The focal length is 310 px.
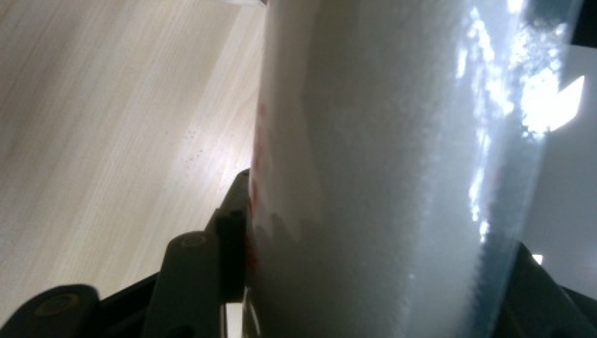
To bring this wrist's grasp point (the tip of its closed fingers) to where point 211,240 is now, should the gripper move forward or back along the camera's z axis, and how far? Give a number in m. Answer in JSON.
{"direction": "back", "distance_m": 0.037}

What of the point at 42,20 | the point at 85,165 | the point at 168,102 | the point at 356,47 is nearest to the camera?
the point at 356,47

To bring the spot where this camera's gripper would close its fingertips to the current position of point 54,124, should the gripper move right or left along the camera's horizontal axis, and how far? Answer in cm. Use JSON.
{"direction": "left", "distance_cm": 12.7}

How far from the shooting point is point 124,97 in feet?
0.584

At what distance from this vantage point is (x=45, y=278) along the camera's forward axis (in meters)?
0.166

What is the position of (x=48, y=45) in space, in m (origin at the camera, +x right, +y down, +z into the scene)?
(-0.111, -0.055, 0.136)

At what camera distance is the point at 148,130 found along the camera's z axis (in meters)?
0.202

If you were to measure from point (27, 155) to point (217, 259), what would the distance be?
132 mm

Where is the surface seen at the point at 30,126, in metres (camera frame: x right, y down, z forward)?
(-0.122, -0.020, 0.138)

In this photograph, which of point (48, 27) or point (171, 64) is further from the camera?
point (171, 64)

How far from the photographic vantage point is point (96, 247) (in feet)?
0.626

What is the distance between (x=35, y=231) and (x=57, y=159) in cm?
3.8

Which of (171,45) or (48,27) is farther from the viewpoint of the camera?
(171,45)

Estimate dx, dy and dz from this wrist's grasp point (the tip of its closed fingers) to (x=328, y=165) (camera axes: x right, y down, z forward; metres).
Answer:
(-0.003, -0.007, -0.056)

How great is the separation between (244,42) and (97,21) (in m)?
0.136

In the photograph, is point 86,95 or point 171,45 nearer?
point 86,95

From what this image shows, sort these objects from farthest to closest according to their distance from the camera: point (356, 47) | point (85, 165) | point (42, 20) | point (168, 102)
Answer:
point (168, 102)
point (85, 165)
point (42, 20)
point (356, 47)

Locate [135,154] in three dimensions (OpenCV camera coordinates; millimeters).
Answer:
(-105, -10, 198)

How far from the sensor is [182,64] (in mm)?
211

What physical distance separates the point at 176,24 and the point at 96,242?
0.148 metres

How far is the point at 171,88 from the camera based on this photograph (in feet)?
0.685

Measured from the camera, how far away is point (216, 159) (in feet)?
0.934

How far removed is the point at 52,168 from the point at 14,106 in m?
0.034

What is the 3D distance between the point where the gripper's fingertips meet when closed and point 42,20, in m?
0.139

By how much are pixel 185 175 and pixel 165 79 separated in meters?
0.081

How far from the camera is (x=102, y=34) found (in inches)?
6.10

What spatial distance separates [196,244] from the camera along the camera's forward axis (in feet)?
0.240
